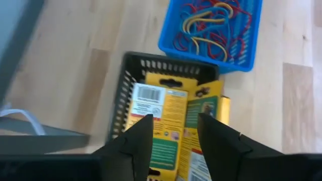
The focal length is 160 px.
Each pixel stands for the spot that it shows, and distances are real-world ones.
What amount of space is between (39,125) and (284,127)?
1.122 feet

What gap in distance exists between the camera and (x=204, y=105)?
17.2 cm

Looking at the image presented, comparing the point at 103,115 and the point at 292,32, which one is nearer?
the point at 103,115

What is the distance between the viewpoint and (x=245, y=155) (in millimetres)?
57

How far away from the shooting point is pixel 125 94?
19.7 cm

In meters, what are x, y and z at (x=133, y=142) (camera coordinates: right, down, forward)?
(-0.011, 0.021, 0.066)

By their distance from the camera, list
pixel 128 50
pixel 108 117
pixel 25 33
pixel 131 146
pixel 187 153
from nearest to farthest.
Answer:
pixel 131 146
pixel 25 33
pixel 187 153
pixel 108 117
pixel 128 50

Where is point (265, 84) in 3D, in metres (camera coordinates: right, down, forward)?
(0.157, -0.008, 0.242)

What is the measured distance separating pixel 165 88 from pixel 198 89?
4.4 centimetres

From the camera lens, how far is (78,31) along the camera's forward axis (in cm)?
25.8

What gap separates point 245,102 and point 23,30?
0.252m

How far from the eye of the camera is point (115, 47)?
253mm

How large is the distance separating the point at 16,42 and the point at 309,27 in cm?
37.6

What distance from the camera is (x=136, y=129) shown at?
3.11 inches

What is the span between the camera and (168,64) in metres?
0.199

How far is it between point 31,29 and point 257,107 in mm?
263

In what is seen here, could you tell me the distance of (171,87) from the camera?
22.0 centimetres

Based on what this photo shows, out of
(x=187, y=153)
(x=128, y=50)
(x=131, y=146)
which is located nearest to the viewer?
(x=131, y=146)

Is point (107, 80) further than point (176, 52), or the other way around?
point (107, 80)

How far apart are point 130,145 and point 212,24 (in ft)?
0.761

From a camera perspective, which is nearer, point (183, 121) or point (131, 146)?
point (131, 146)

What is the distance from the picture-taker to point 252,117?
230 millimetres

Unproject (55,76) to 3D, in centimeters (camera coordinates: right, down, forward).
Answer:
(-15.6, -2.1, 24.0)
